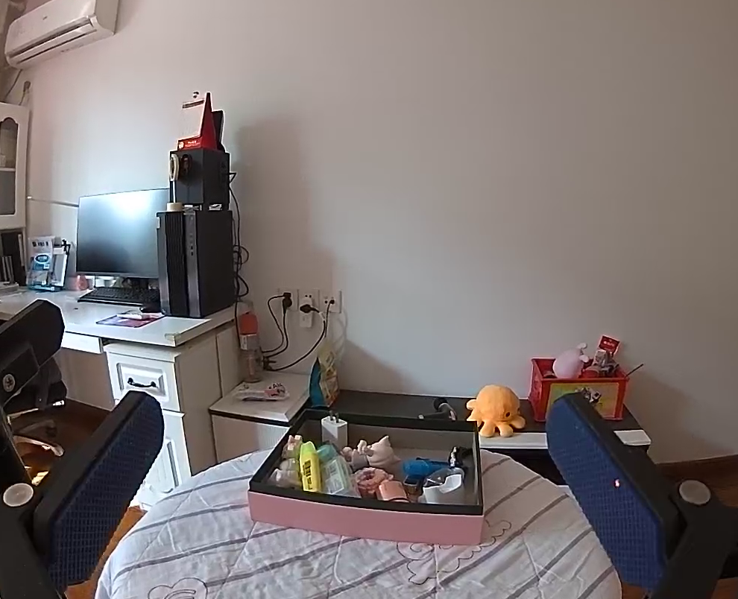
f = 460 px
The white desk at (150, 329) appears at a camera distance of 1.33 m.
In camera coordinates, the orange plush octopus at (495, 408) has a depth of 1.38 m.
In the real scene, the white desk at (150, 329) and the spot at (175, 186) are separated by 0.50 m, point to point.
The depth at the spot at (668, 205) is 1.44 m.
The spot at (476, 117) is at a depth of 1.53 m.
The spot at (199, 458) has a depth from the camera of 1.41 m.
